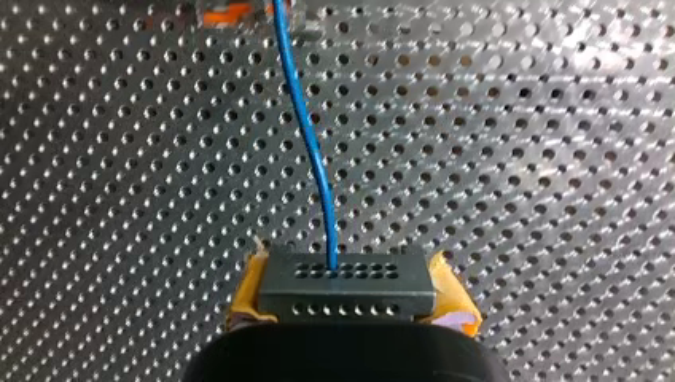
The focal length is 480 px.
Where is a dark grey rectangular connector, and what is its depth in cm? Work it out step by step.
Location: (378, 288)
Endpoints: (261, 284), (432, 284)
Span in the image = 432 - 261 = 171 px
Real span ≈ 4.3 cm
Distance from the camera = focal length * real span / span in the image = 480 * 4.3 / 171 = 12.1 cm
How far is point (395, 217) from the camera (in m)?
0.354
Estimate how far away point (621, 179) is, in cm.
32.6
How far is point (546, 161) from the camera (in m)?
0.328
